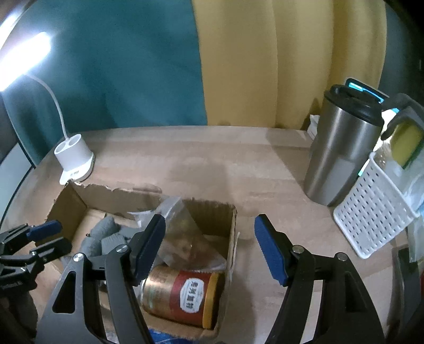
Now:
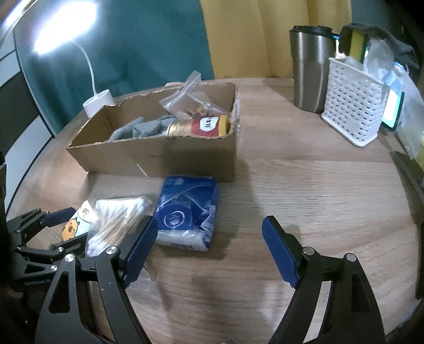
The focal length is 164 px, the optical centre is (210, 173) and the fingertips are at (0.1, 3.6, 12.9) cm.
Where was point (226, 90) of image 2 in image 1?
[221, 211]
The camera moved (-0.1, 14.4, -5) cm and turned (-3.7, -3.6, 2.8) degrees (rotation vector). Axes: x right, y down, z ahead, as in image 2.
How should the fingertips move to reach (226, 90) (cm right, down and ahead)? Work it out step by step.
In image 1: (221, 211)
Lens distortion: too large to triangulate
Depth by eye ≈ 20.9 cm
Right of the camera ≈ 2.3 cm
Down from the camera ≈ -11.7 cm
Offset = (right, down, depth) - fingertips = (2.3, -11.7, 20.9) - (0.1, 3.6, 12.9) = (2.2, -15.3, 8.0) cm
Would the fingertips close on that exact spot? no
